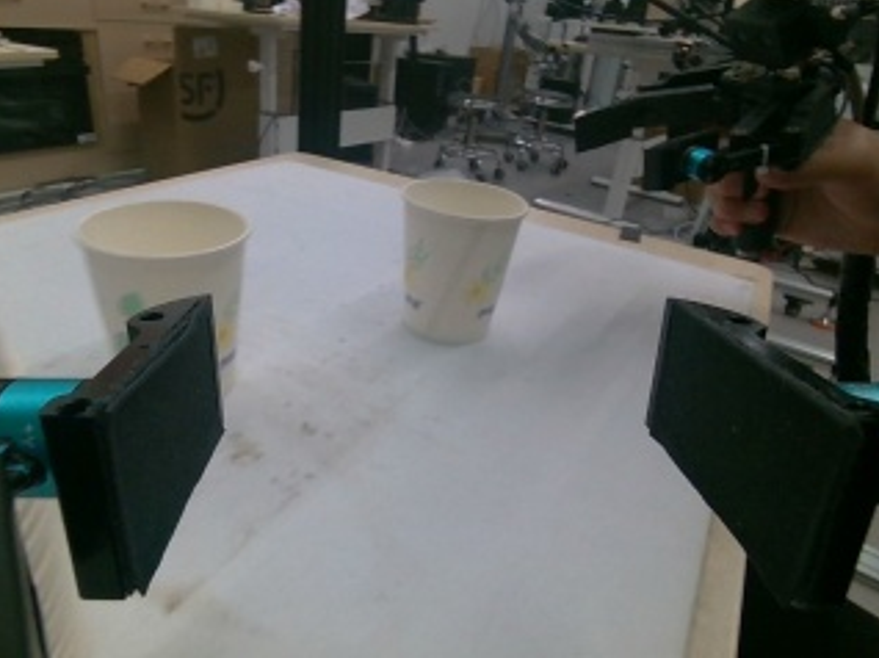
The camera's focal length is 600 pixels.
* **nearer to lens (the cup @ (457, 297) / the cardboard box @ (200, 87)):** cup
* **the cup @ (457, 297) major axis length (cm):** 10
* **direct distance the cardboard box @ (200, 87)–the cup @ (457, 297) (cm):** 237
* **the cup @ (457, 297) grasp width (cm):** 5
